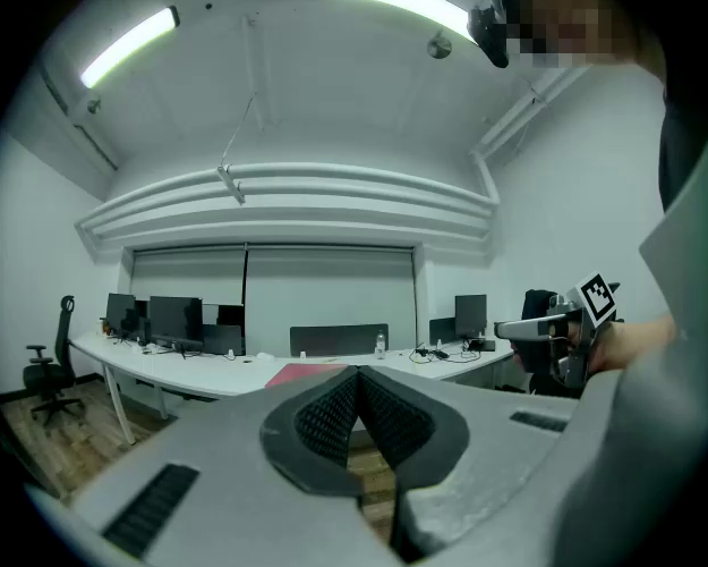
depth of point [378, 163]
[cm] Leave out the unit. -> 160.0
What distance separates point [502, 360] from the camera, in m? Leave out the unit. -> 0.971
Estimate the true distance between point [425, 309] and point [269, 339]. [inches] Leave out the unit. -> 61.4
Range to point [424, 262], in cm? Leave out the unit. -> 168.5
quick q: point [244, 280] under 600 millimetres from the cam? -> No
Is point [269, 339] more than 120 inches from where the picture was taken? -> No
